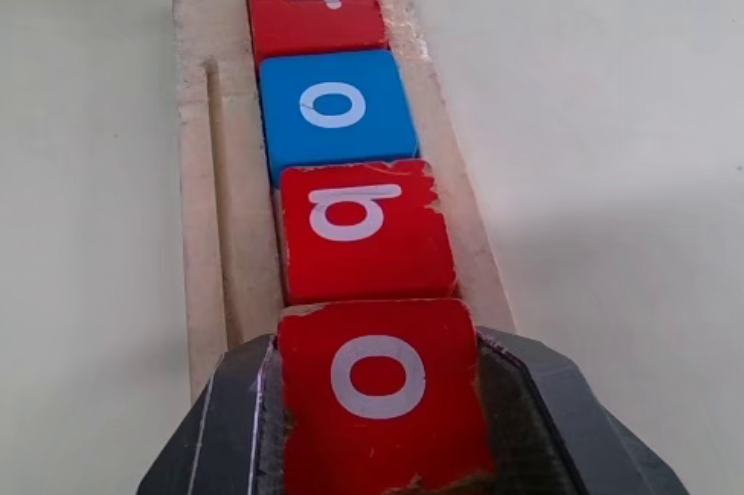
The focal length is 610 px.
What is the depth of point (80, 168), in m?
0.134
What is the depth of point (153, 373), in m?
0.112
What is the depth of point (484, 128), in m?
0.138
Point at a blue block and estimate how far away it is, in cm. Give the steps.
Position in the image: (337, 108)
Endpoints: (264, 123), (405, 95)
Size in pixels = √((405 - 264)² + (123 - 95)²) = 144 px
Physical size ≈ 3.1 cm
Distance from the camera = focal length · physical size / size in pixels = 610 · 3.1 / 144 = 13.1 cm
